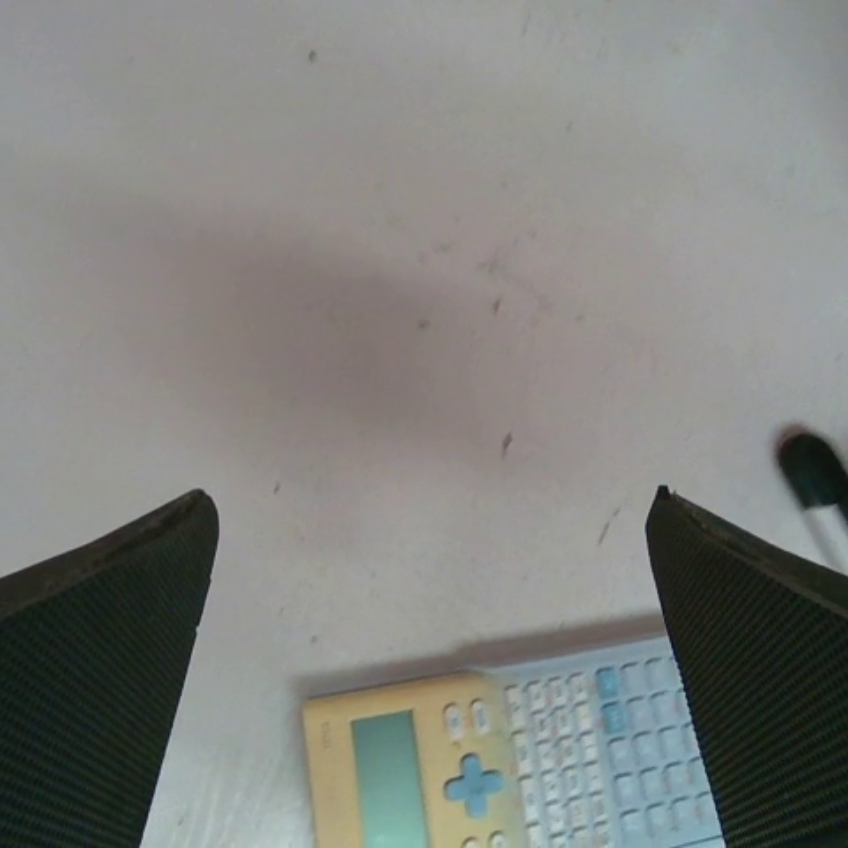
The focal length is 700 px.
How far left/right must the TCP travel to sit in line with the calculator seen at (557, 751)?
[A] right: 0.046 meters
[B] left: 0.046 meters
A
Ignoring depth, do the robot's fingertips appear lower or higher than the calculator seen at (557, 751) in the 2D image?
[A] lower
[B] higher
B
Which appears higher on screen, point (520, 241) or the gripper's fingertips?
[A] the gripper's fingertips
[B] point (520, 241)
B
